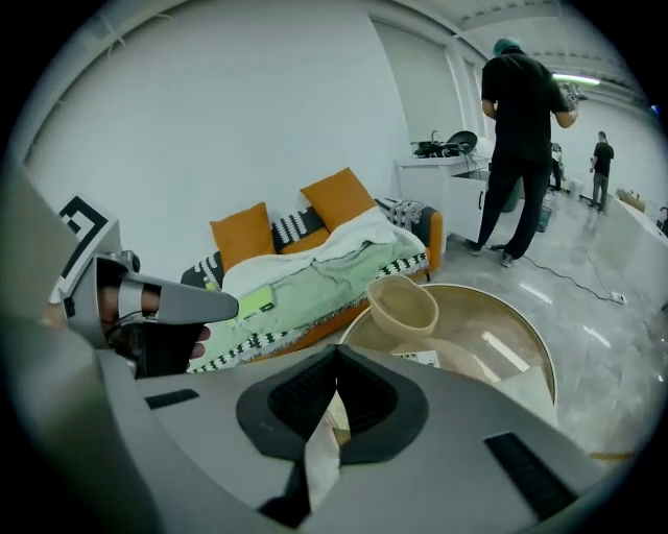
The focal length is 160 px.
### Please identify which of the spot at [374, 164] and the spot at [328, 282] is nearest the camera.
the spot at [328, 282]

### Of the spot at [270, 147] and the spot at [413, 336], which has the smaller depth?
the spot at [413, 336]

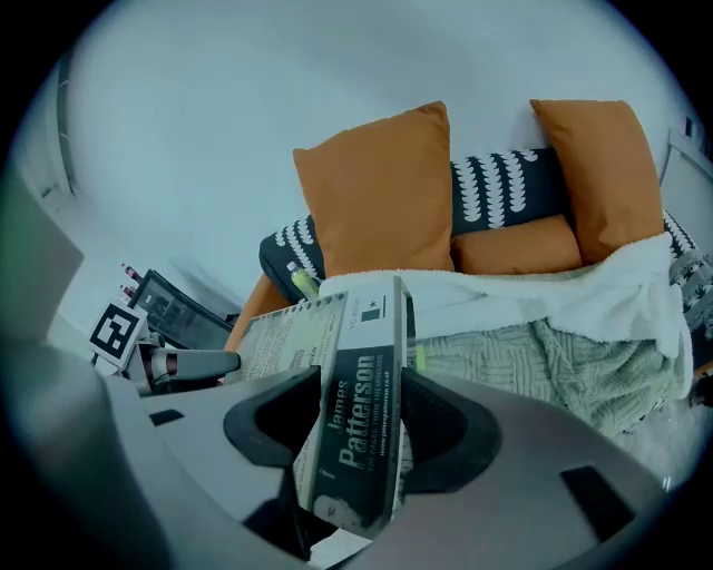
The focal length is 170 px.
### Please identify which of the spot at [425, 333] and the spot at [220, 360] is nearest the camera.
the spot at [220, 360]

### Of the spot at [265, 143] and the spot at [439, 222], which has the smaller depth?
the spot at [439, 222]

